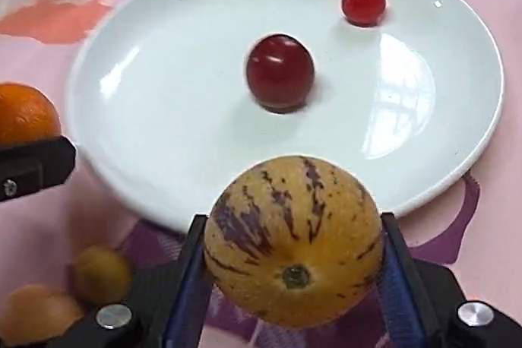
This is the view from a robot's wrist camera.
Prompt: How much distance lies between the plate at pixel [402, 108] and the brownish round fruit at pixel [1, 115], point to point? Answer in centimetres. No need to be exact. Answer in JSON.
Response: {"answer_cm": 21}

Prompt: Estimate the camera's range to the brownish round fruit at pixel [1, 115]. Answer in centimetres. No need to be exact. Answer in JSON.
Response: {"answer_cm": 14}

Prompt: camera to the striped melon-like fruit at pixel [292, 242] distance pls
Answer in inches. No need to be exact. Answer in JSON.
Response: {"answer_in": 4}

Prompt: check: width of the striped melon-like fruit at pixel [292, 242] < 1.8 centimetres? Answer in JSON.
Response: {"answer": false}

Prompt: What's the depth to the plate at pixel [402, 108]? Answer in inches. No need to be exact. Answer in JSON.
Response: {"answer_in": 10}

